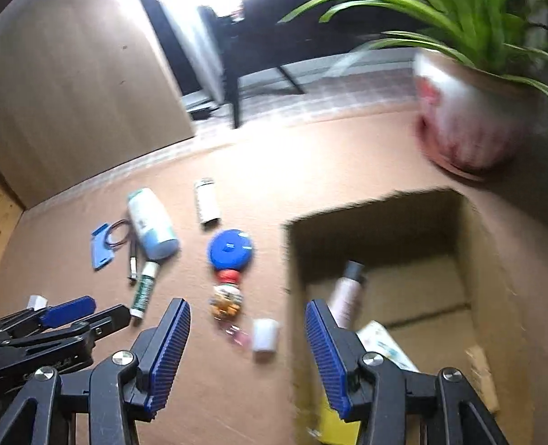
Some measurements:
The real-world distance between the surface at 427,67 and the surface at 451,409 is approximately 0.30 m.
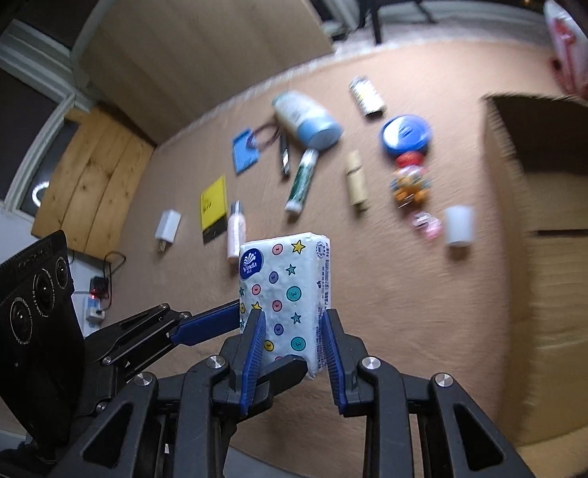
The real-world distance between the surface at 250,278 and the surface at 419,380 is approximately 0.10 m.
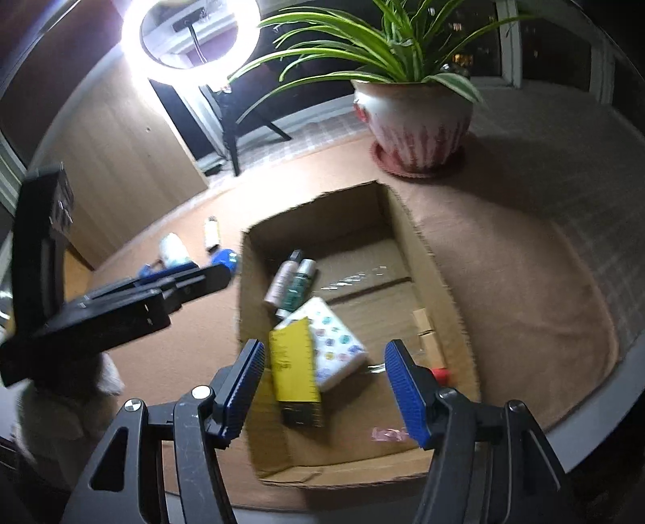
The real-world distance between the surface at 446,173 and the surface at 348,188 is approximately 0.17 m.
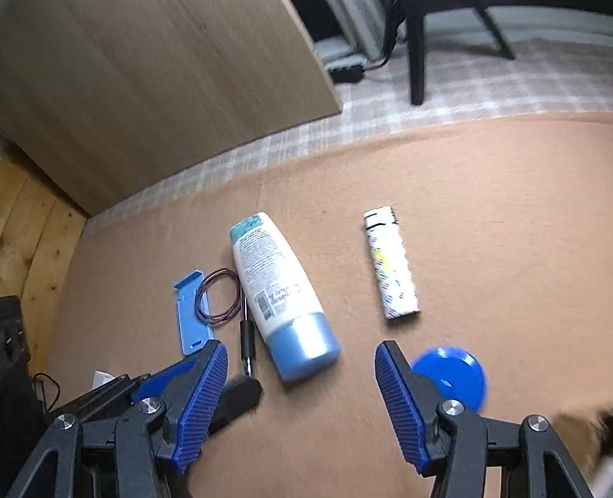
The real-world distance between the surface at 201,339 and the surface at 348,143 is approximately 0.22 m.
